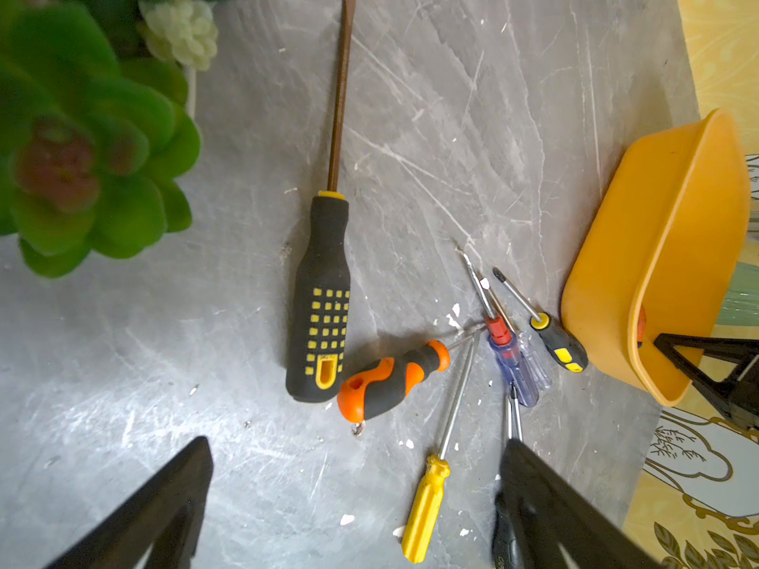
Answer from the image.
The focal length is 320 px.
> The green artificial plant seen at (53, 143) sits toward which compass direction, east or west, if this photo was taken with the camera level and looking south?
east
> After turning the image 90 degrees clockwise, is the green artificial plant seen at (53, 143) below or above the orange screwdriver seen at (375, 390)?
above
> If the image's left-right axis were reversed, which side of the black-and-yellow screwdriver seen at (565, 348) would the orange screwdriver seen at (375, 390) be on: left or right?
right
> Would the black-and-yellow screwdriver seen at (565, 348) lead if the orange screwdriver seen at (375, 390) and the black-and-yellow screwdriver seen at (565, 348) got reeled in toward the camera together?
no
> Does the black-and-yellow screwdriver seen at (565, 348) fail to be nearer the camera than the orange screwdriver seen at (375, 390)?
yes
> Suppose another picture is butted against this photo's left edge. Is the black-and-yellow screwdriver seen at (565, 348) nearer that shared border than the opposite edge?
no
